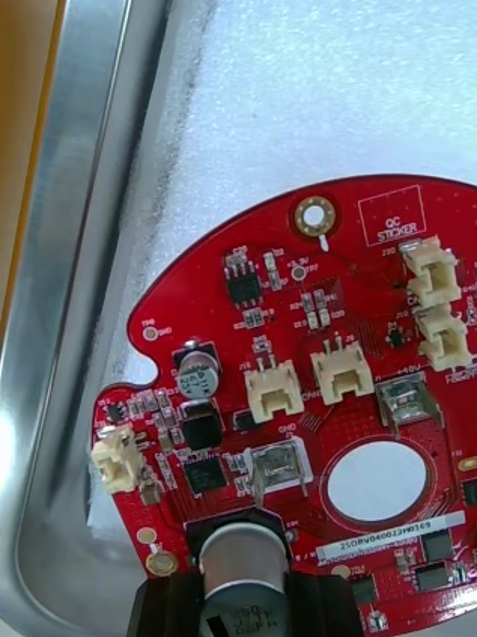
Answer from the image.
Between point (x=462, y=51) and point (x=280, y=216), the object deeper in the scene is point (x=462, y=51).
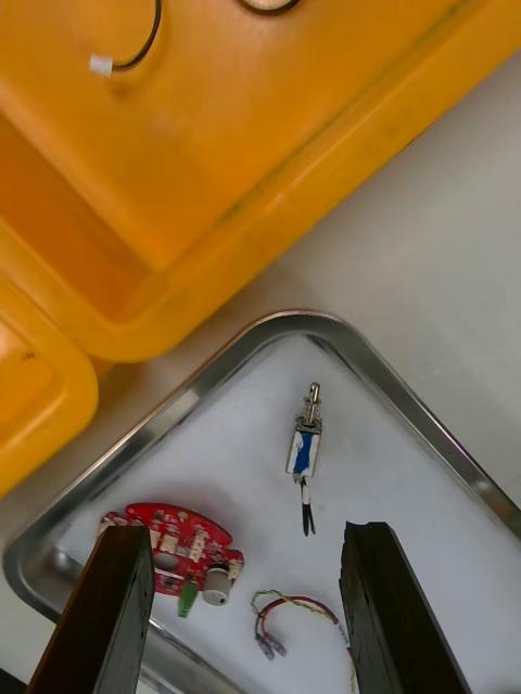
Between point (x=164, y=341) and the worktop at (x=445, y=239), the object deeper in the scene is the worktop at (x=445, y=239).
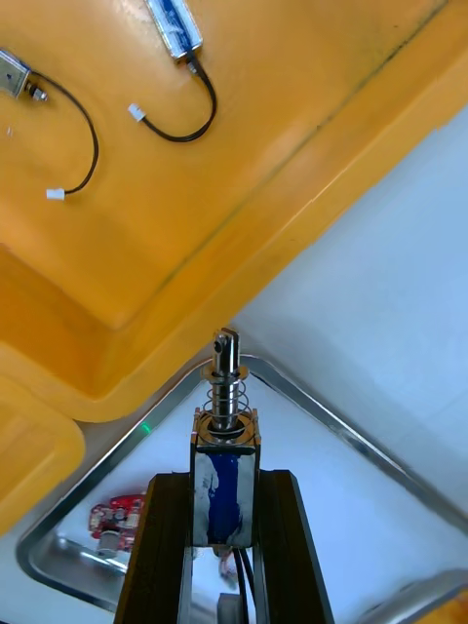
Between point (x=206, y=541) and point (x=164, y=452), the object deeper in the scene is point (x=164, y=452).
